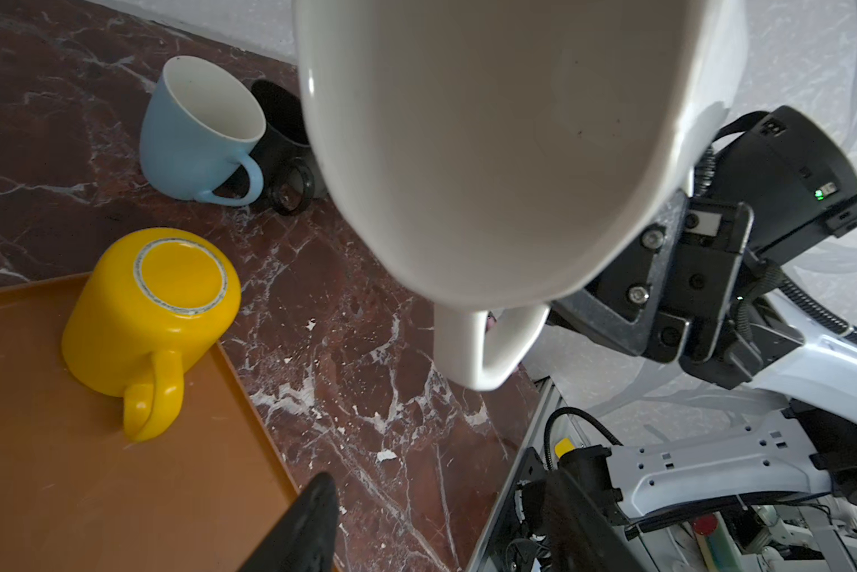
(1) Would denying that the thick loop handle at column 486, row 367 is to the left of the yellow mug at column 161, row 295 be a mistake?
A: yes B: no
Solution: B
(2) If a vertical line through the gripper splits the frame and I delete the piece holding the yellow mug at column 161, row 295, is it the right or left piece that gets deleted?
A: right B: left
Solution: B
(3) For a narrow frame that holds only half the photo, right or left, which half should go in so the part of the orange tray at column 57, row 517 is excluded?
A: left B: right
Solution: B
